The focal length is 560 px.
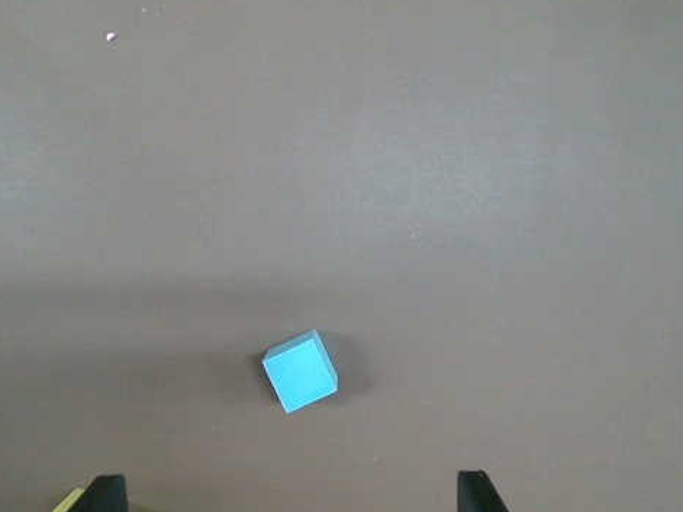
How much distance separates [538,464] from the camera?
64.3cm

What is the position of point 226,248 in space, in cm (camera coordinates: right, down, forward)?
(-12.8, -0.8, 62.7)

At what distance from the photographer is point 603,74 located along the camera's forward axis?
61.8cm

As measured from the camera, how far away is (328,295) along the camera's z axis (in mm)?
630

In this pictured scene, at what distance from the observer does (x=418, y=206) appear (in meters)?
0.63

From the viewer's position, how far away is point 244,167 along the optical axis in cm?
62.2

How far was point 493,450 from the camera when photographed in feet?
2.10

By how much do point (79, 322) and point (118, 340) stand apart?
0.160 feet

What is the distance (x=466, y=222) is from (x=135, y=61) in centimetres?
40.4

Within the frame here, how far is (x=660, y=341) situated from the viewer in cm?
63.5

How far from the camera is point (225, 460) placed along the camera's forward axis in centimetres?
64.1

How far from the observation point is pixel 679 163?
2.045 feet

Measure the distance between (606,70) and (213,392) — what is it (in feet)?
1.85

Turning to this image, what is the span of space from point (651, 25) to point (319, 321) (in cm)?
48.4

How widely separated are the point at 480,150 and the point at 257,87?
0.25 metres

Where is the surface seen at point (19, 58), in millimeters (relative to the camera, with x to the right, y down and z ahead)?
(-355, -217, 613)

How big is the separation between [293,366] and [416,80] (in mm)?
334

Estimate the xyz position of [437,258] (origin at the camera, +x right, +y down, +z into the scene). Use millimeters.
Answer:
(106, 4, 629)
